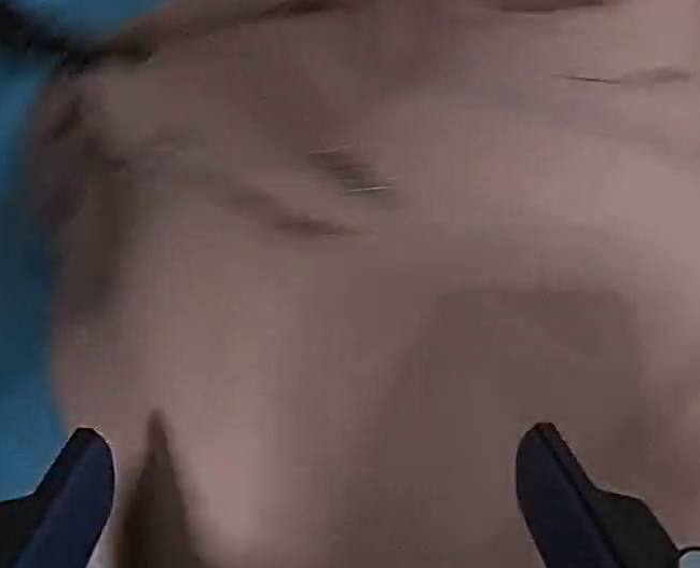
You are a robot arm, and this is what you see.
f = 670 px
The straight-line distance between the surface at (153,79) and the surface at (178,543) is 8.7 inches.
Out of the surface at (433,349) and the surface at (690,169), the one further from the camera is the surface at (690,169).
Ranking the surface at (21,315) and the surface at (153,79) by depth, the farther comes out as the surface at (153,79).
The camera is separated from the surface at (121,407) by 8.6 inches.
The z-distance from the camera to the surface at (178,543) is 7.6 inches.
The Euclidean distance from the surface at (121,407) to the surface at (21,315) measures 2.6 inches.
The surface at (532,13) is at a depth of 16.2 inches.
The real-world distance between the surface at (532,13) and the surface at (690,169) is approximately 5.9 inches.
